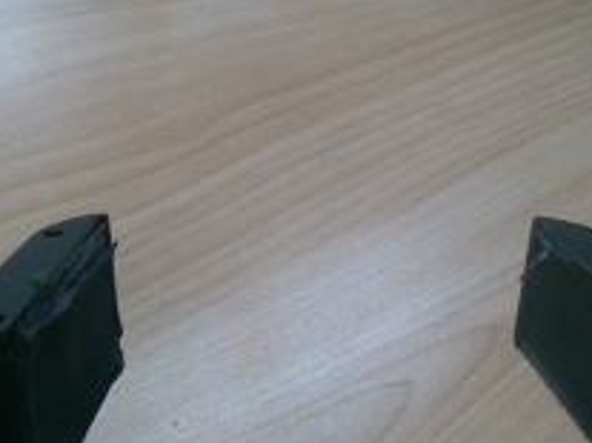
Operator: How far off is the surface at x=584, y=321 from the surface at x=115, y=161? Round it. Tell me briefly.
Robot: I'd say 18 cm.
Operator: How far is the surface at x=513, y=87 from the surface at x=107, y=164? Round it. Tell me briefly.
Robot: About 19 cm.
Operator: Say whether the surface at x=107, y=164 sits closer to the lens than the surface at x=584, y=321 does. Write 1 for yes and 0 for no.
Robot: 0
